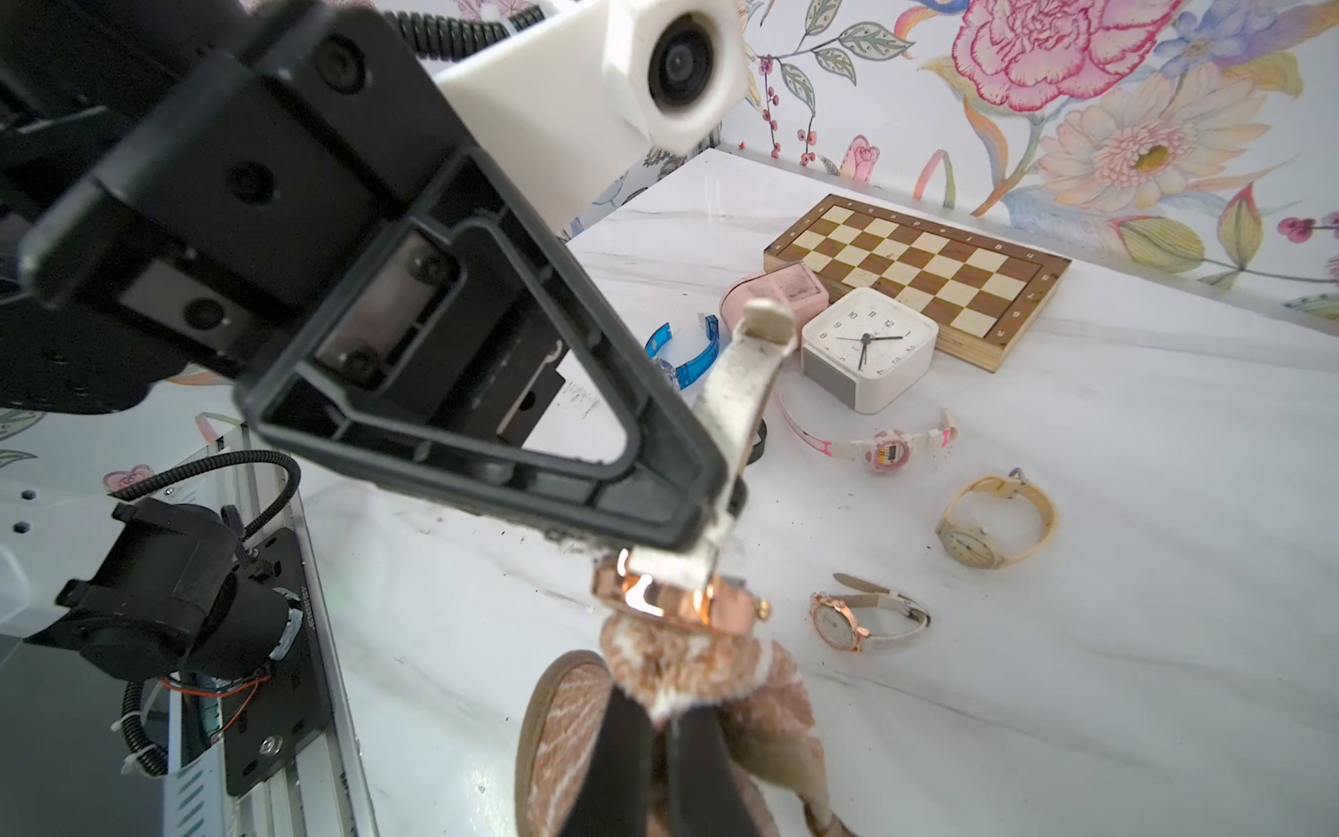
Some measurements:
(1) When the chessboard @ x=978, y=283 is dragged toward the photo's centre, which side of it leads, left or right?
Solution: Left
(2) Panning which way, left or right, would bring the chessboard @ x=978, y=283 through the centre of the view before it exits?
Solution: Right
